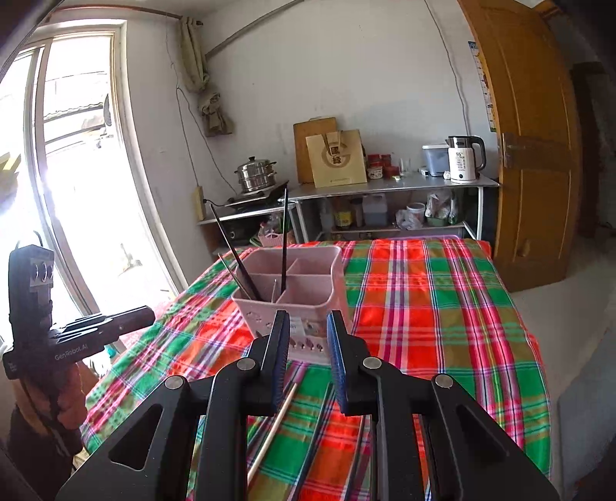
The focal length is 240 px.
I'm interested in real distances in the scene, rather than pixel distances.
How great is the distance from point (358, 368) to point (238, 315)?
0.417 metres

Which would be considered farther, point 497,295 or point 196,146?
point 196,146

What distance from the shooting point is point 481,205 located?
0.943 m

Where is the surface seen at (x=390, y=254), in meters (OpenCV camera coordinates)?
(0.199, -0.009, 0.540)

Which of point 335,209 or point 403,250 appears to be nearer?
point 403,250

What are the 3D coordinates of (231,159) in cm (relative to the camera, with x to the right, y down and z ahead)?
(-59.8, -79.7, 172.8)

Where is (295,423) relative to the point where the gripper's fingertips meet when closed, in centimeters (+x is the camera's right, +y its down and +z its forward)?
(-1.4, 16.4, 10.9)

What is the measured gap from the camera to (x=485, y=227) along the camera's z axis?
3.357 ft

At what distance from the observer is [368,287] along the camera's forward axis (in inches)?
17.83

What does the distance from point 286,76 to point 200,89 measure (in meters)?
0.657

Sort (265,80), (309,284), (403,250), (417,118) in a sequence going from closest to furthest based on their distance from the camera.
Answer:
(309,284) < (403,250) < (417,118) < (265,80)

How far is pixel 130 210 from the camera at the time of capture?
4.205 feet

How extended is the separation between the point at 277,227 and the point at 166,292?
150.7cm

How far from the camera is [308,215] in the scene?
139.7cm

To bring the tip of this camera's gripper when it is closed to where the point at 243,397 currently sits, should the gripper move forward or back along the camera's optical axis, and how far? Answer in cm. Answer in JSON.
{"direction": "back", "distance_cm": 6.5}

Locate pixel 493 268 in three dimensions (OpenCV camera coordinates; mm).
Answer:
(405, 22, 396)

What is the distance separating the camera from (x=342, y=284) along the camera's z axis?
0.322 m

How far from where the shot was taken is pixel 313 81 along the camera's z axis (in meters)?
1.291

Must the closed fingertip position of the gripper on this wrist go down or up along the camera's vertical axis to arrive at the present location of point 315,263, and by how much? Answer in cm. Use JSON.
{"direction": "up", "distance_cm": 2.9}

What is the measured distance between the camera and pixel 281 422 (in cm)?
24.2

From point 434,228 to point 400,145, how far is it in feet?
1.920

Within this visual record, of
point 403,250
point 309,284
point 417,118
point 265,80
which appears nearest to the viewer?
point 309,284

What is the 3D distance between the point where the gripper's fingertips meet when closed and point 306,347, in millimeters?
206

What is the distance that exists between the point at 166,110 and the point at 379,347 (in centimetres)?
172.8

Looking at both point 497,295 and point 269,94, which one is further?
point 269,94

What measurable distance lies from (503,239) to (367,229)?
0.890 meters

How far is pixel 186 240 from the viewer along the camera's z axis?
4.705ft
